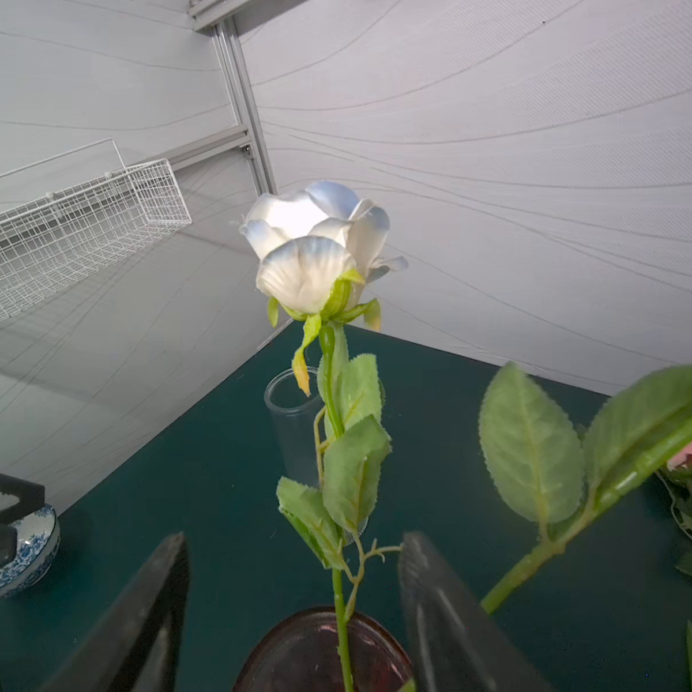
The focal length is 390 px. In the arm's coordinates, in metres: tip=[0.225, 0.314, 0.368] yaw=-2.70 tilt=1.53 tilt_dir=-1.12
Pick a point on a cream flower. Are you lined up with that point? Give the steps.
Cream flower: pixel (315, 232)
Going straight down, the gripper lands: below the picture
Offset right in the picture: about 0.022 m
Offset up in the picture: about 0.110 m
Picture right, in the arm's axes = (cos(yaw), sin(yaw)) = (cos(-2.70), sin(-2.70)) = (-0.904, -0.427)
Picture up, in the arm's axes = (-sin(yaw), cos(yaw)) = (0.427, -0.904)
Move = offset right * picture right + offset up * picture up = 0.022 * (-0.904, -0.427) + 0.110 * (0.427, -0.904) = (0.027, -0.109) m
New position = tip + move = (0.225, 0.314) + (0.027, -0.109) = (0.252, 0.205) m
Distance to move = sqrt(0.027^2 + (-0.109)^2) = 0.112 m
Lined up (within 0.02 m)? 0.112 >= 0.02, so no
